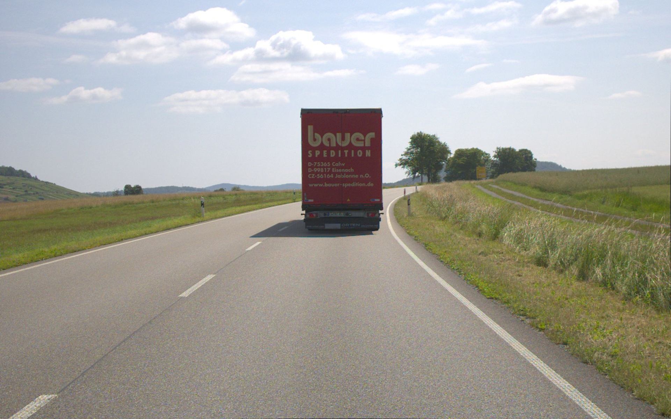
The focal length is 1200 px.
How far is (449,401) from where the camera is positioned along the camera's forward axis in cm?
854

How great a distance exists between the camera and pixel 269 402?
8406 millimetres

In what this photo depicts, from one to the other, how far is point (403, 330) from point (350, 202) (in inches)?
949

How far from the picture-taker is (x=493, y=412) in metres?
8.35

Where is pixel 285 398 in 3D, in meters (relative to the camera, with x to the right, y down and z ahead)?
(-0.34, 1.37, 8.49)

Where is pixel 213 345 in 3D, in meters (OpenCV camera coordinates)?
(-1.14, 1.33, 11.38)

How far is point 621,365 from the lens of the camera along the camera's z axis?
10150 millimetres

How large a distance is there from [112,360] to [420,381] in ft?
9.03

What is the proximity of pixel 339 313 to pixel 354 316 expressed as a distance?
0.25m

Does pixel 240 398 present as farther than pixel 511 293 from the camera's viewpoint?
No

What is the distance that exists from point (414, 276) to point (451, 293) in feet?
9.84

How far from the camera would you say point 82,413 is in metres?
8.02

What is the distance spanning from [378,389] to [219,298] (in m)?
7.34

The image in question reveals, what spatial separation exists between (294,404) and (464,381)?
1.67 meters

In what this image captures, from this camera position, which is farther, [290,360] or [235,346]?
[235,346]

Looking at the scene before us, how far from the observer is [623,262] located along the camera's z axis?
18.1 metres

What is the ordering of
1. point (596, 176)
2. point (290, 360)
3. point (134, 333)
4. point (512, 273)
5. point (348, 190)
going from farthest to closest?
1. point (596, 176)
2. point (348, 190)
3. point (512, 273)
4. point (134, 333)
5. point (290, 360)

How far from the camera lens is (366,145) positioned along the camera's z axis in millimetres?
36810

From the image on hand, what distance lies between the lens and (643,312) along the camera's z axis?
14.3m

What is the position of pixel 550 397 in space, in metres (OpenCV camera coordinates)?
(1.59, 1.39, 8.72)

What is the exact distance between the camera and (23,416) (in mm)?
7833

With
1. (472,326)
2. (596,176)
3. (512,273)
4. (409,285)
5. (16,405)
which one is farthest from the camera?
(596,176)
